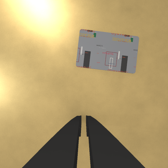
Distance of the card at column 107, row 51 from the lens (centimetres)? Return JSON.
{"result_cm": 13.8}
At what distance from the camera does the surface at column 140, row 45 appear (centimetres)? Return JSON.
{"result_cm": 14.0}
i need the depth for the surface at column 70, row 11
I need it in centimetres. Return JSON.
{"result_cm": 13.7}
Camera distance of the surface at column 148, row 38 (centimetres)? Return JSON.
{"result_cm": 14.1}
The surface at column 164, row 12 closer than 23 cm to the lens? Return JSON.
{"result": true}
